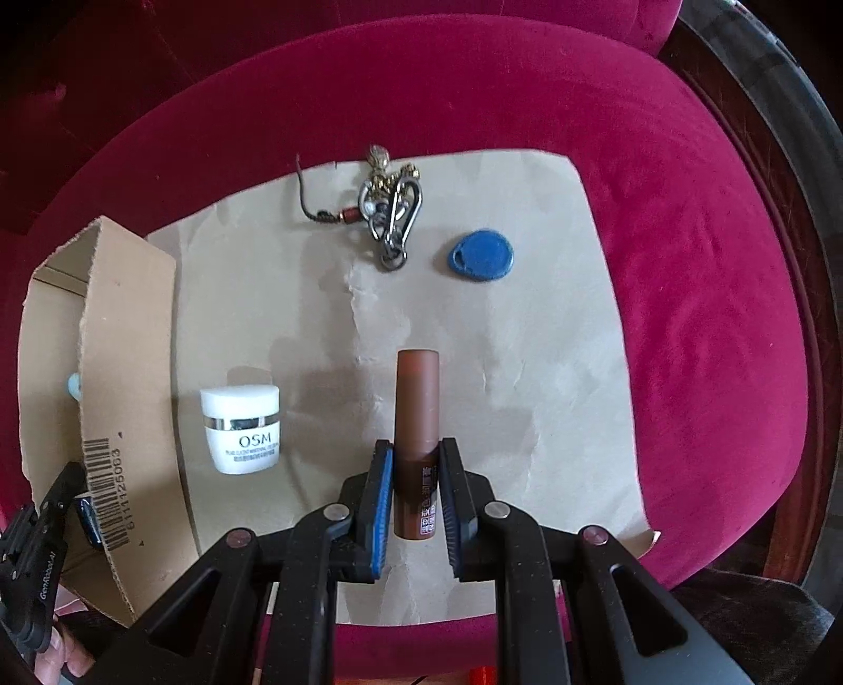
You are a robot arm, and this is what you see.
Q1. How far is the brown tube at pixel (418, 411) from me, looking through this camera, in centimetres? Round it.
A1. 11 cm

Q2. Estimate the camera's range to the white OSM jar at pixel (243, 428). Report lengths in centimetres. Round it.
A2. 12 cm

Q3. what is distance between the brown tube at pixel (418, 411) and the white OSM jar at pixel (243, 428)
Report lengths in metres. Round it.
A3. 0.07 m

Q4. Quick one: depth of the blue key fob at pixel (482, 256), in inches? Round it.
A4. 6 in

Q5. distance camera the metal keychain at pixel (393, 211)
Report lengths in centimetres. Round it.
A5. 14 cm

